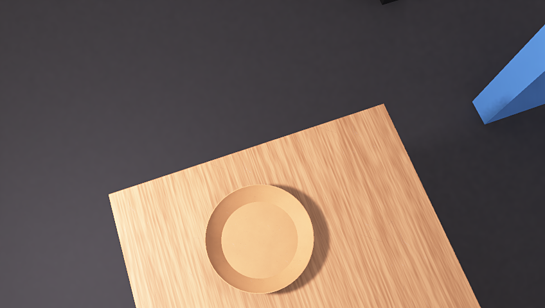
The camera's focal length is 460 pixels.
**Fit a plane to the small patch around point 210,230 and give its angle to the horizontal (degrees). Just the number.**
46

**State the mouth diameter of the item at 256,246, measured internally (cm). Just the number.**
24.6

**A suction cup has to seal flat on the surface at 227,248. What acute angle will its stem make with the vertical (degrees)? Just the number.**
0

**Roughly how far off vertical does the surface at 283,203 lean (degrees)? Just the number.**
49

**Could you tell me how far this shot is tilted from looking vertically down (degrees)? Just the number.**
19

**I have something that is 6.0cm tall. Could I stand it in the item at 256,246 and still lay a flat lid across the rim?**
no

